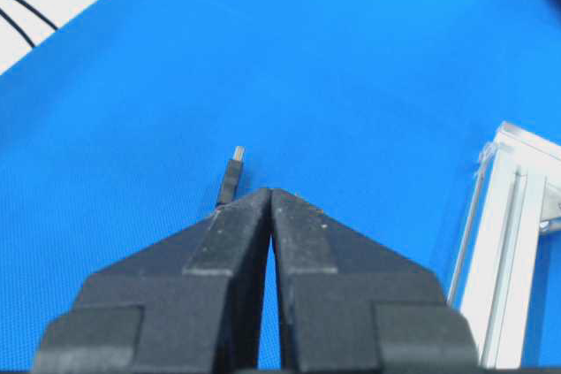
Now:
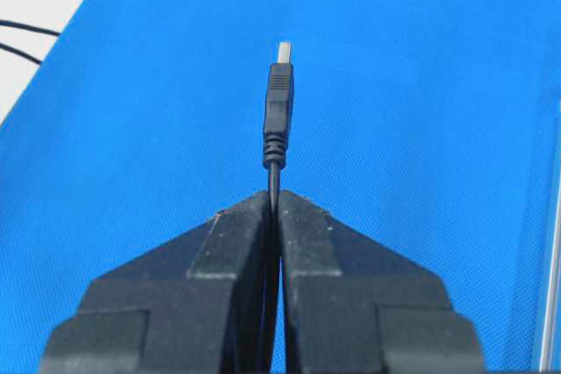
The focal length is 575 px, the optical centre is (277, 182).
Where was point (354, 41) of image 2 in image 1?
[316, 98]
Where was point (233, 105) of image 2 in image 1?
[204, 121]
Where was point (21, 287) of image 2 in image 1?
out of view
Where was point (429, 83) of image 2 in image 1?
[372, 142]
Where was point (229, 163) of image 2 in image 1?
[191, 163]
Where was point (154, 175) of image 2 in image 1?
[122, 158]
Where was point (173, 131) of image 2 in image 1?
[147, 128]
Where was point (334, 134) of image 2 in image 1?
[286, 162]
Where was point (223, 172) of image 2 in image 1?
[184, 169]
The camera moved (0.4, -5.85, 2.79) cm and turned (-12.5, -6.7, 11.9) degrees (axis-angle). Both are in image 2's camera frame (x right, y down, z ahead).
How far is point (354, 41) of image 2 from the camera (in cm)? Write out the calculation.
Same point in image 1: (316, 98)
Lens distortion: small
Without the rotation = (316, 98) rotated by (12.5, 6.7, -11.9) degrees = (355, -52)
Shift in y = -52 - 41 = -93 px
Pixels from centre = -52 - 182 = -234 px
Depth = (focal length * move down - pixels from centre * move ahead) / shift = (575 * (-5.85) - (-234) * 2.79) / (-93) = (-3363.75 - (-652.86)) / (-93) = -2710.89 / (-93) = 29.1 cm
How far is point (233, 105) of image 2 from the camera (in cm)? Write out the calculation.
Same point in image 1: (204, 121)
Lens distortion: small
Without the rotation = (204, 121) rotated by (12.5, 6.7, -11.9) degrees = (245, 1)
Shift in y = 1 - 105 = -104 px
Pixels from centre = 1 - 182 = -181 px
Depth = (focal length * move down - pixels from centre * move ahead) / shift = (575 * (-5.85) - (-181) * 2.79) / (-104) = (-3363.75 - (-504.99)) / (-104) = -2858.76 / (-104) = 27.5 cm
